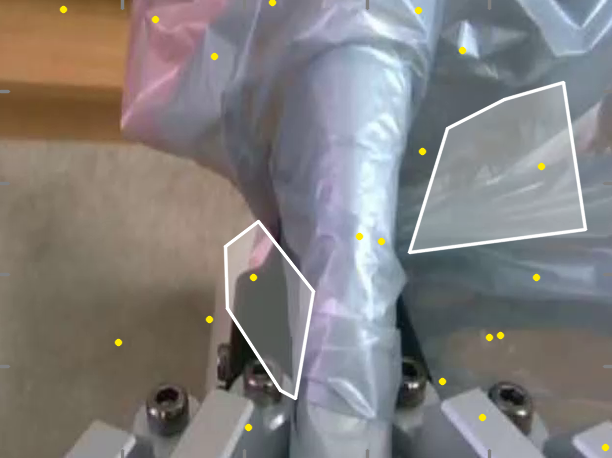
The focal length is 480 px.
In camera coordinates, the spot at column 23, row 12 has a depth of 39 centimetres.
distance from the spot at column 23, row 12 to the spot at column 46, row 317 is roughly 20 centimetres
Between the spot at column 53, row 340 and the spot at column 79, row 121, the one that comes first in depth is the spot at column 53, row 340.
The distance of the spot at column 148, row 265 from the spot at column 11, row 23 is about 19 centimetres.
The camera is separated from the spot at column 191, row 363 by 38 centimetres.
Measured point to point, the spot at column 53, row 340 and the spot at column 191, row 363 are 11 centimetres apart.
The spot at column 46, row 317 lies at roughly 36 centimetres from the camera.
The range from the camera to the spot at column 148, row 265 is 40 centimetres.
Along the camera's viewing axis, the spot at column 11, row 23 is 38 centimetres out.
